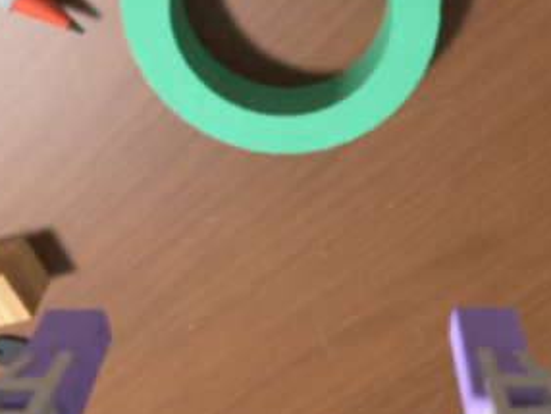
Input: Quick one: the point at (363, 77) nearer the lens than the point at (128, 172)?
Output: Yes
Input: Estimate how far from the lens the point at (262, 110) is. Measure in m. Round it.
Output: 0.26 m
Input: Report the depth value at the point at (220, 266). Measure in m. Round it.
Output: 0.33 m
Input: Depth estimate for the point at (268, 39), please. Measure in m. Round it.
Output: 0.27 m
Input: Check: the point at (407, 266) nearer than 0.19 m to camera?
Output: No
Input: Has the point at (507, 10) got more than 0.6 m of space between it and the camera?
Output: No
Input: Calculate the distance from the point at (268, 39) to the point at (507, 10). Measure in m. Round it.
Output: 0.09 m
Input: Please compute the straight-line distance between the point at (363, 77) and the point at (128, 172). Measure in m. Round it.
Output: 0.11 m
